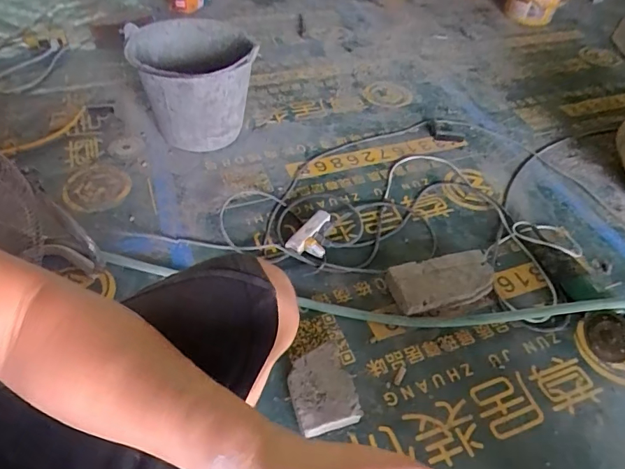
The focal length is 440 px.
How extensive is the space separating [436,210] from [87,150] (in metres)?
0.885

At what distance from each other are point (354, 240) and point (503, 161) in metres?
0.614

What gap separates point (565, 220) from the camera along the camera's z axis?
117.0 cm

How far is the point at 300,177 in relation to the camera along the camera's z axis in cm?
114.4

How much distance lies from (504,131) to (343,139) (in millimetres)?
521

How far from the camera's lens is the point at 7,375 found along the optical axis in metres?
0.318

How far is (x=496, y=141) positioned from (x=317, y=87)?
0.572 metres

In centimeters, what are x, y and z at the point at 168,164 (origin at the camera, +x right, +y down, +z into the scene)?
(-37.4, -18.1, 114.7)

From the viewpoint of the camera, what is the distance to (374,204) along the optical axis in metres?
1.090

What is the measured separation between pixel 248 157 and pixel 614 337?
0.887m

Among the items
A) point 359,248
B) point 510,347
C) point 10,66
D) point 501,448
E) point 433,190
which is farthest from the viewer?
point 10,66

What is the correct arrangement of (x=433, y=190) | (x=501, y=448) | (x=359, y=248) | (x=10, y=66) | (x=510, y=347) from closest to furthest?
1. (x=501, y=448)
2. (x=510, y=347)
3. (x=359, y=248)
4. (x=433, y=190)
5. (x=10, y=66)

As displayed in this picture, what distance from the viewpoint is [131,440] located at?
0.299 m

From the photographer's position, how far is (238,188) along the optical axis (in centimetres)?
107.0

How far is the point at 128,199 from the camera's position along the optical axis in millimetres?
1036

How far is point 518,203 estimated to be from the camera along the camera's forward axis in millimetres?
1235

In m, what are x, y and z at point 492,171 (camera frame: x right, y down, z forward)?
(0.530, -0.185, 1.310)

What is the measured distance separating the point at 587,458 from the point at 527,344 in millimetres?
208

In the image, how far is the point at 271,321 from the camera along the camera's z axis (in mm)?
367

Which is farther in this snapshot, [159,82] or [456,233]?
[456,233]

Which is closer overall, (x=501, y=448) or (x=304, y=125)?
(x=501, y=448)

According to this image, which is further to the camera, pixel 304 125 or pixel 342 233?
pixel 304 125

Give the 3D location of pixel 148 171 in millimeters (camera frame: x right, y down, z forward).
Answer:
(-404, -155, 1089)
